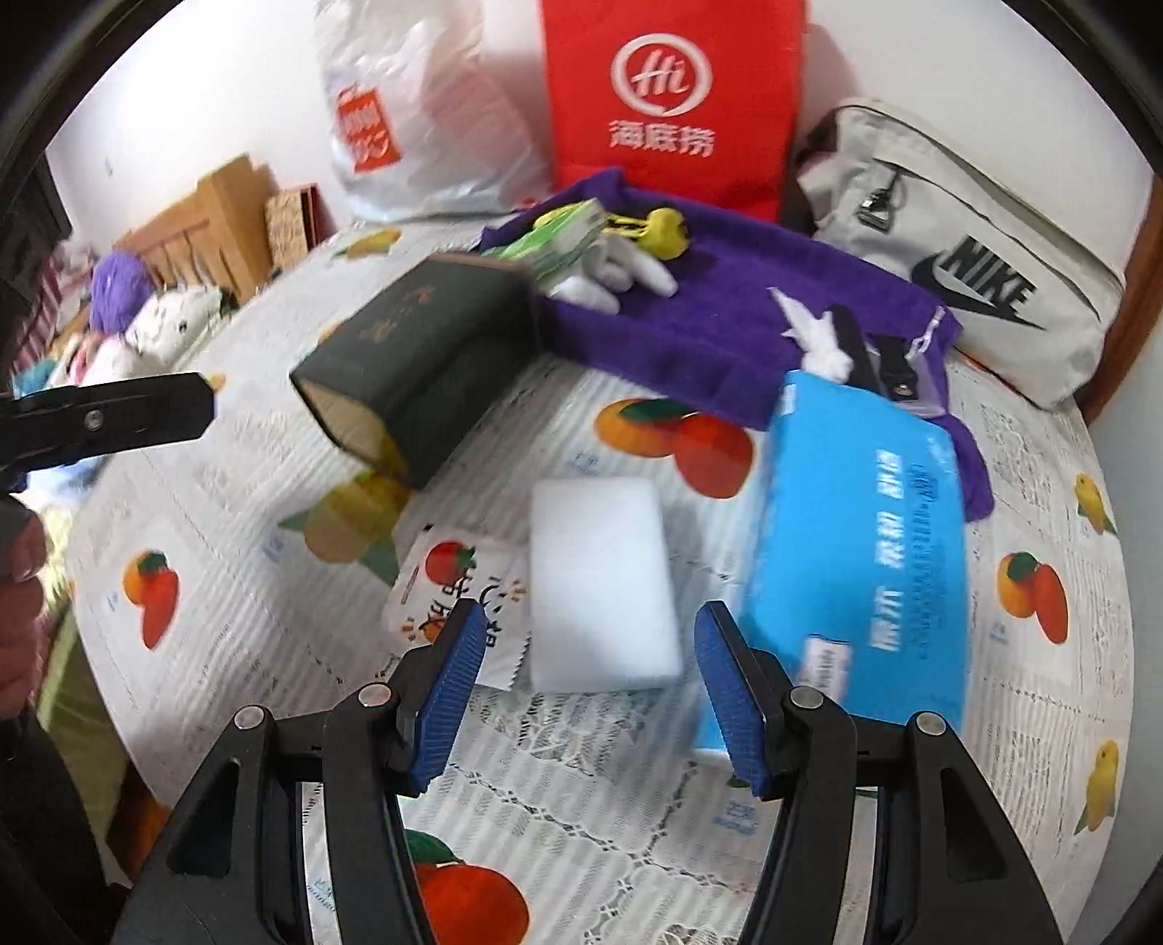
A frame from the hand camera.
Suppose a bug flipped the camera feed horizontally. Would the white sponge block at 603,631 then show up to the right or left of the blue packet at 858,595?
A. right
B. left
A
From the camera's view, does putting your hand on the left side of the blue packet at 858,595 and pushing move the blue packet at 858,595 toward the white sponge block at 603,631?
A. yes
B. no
B
